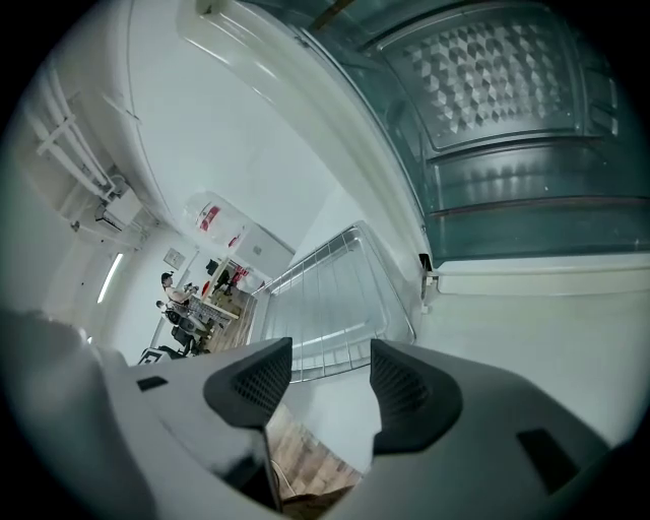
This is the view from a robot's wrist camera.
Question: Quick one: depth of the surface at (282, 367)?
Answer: 8.3 centimeters

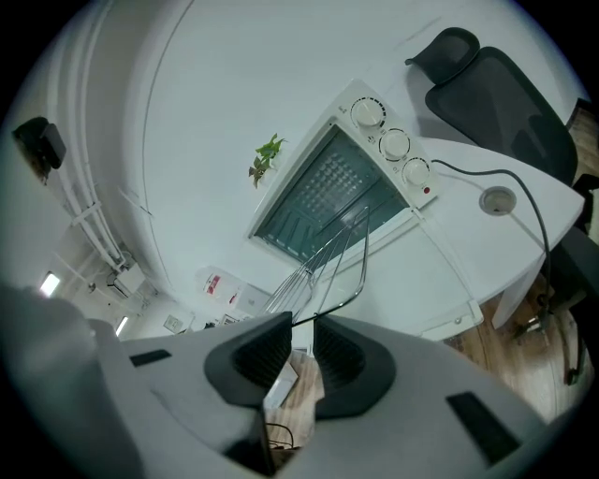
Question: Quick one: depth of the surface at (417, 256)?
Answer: 20.3 centimeters

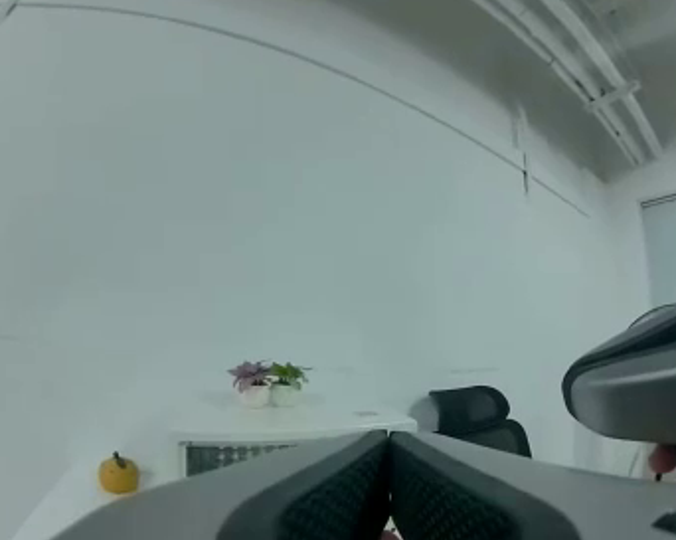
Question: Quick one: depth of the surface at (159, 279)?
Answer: 76.3 centimeters

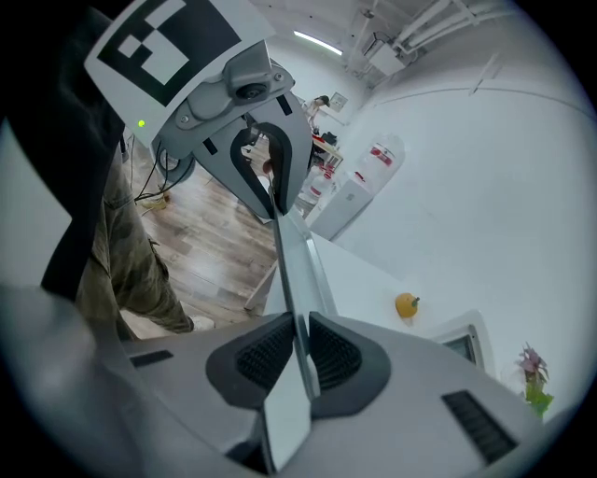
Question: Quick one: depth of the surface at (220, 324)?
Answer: 77.0 centimeters

